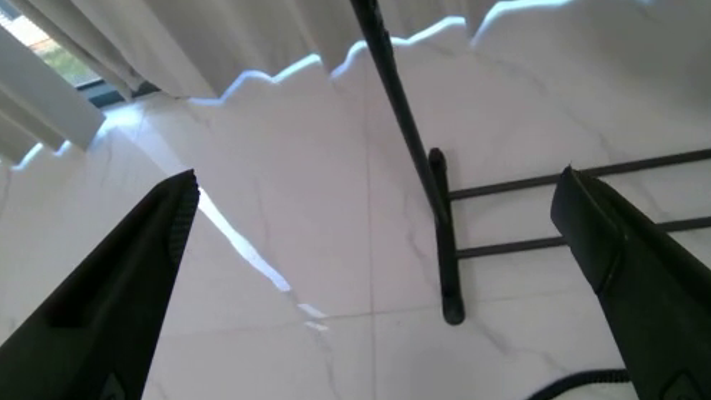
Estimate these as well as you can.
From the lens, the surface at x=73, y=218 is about 1.4 meters away.
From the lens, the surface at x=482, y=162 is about 1.1 meters away.
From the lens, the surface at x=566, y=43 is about 1.2 meters away.
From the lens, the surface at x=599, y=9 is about 1.2 meters away.
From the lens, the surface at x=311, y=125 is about 1.3 meters away.
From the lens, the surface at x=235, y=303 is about 1.1 meters away.
